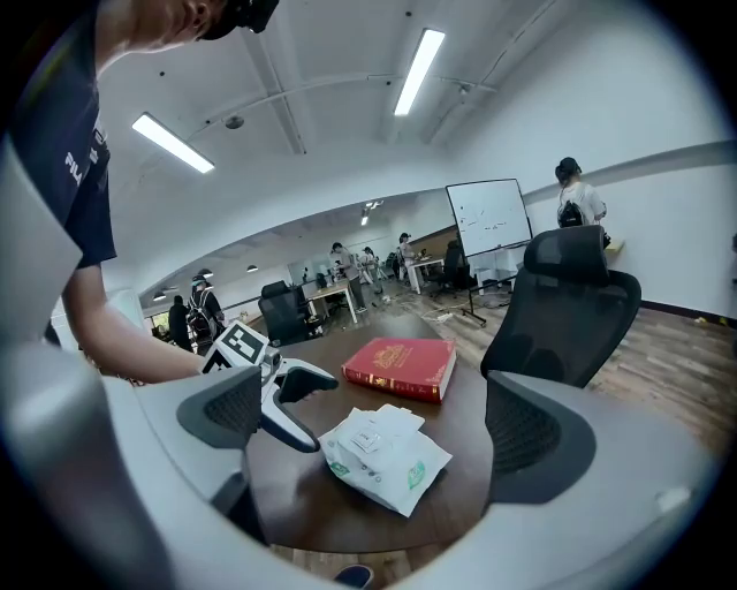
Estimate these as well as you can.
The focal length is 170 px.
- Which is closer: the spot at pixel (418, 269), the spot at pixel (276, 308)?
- the spot at pixel (276, 308)
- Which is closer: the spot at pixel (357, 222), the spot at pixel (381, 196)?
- the spot at pixel (381, 196)
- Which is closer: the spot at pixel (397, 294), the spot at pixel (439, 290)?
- the spot at pixel (439, 290)
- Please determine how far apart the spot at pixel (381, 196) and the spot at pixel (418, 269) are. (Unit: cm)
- 222 centimetres
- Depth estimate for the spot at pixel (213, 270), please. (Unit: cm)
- 429 centimetres
